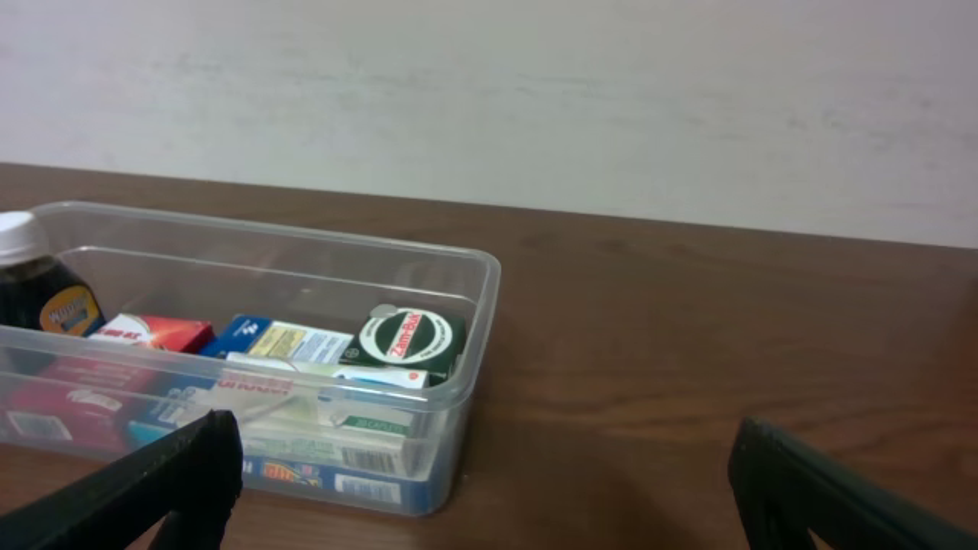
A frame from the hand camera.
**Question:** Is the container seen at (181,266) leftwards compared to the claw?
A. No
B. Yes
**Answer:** B

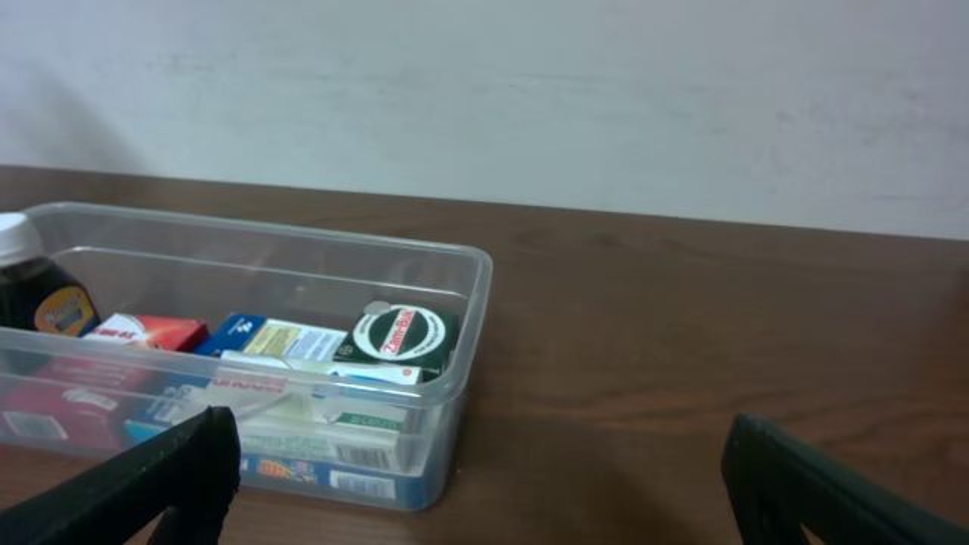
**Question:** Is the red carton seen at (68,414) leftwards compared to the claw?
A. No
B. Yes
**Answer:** B

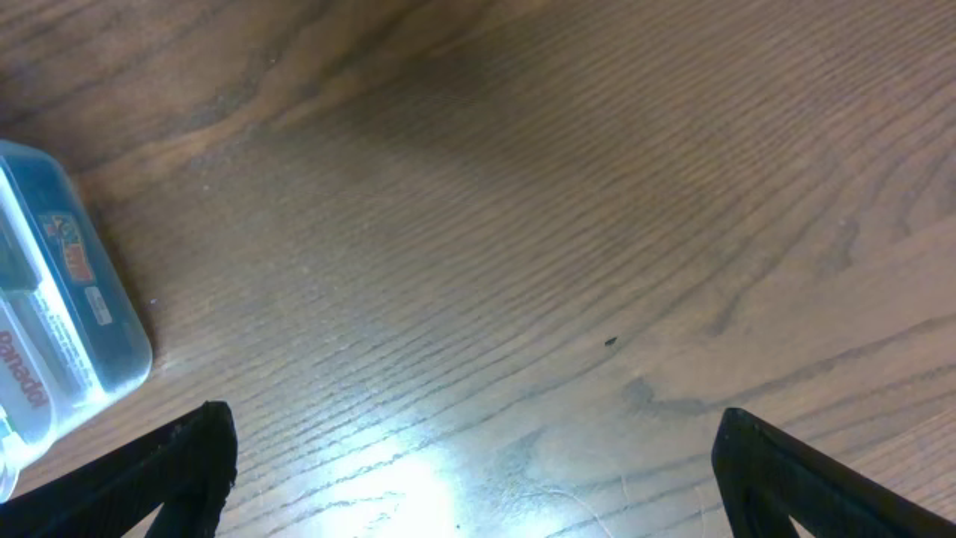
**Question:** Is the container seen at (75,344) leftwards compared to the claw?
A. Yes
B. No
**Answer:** A

